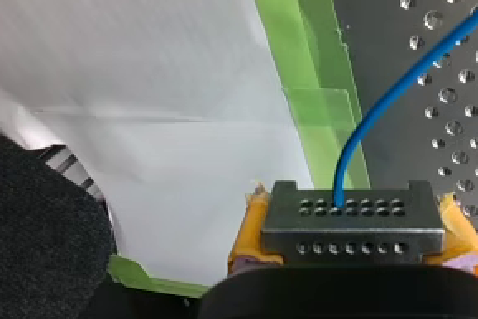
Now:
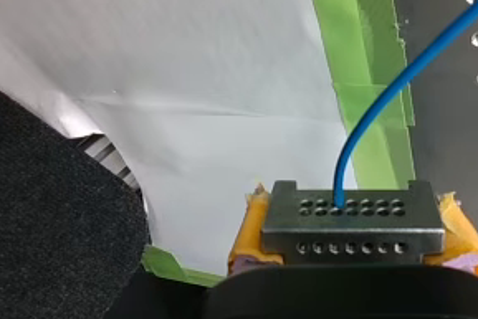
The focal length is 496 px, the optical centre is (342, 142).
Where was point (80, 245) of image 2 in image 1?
[42, 258]
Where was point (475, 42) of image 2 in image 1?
[413, 45]
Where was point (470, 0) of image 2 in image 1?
[405, 6]
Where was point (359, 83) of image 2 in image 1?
[308, 87]
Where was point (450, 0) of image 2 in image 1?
[386, 5]
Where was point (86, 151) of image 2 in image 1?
[47, 163]
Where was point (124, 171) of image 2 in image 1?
[87, 182]
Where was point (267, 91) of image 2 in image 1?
[220, 98]
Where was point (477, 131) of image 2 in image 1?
[421, 130]
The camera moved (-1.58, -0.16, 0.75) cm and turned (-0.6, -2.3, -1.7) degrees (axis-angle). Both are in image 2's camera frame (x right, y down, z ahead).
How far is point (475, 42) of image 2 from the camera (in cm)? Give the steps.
Same point in image 1: (413, 45)
Lens distortion: small
Without the rotation = (413, 45) rotated by (0.6, 2.3, 1.7) degrees = (437, 41)
Parallax in x = 437 - 475 = -38 px
Pixels from centre = 437 - 342 = 95 px
Depth = (focal length · move right - pixels from centre · move ahead) / parallax = (496 · (-1.58) - 95 · 0.75) / (-38) = (-783.68 - 71.25) / (-38) = -854.93 / (-38) = 22.5 cm
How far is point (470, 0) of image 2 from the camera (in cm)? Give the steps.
Same point in image 1: (405, 6)
Lens distortion: small
Without the rotation = (405, 6) rotated by (0.6, 2.3, 1.7) degrees = (430, 2)
Parallax in x = 430 - 470 = -40 px
Pixels from centre = 430 - 342 = 88 px
Depth = (focal length · move right - pixels from centre · move ahead) / parallax = (496 · (-1.58) - 88 · 0.75) / (-40) = (-783.68 - 66) / (-40) = -849.68 / (-40) = 21.2 cm
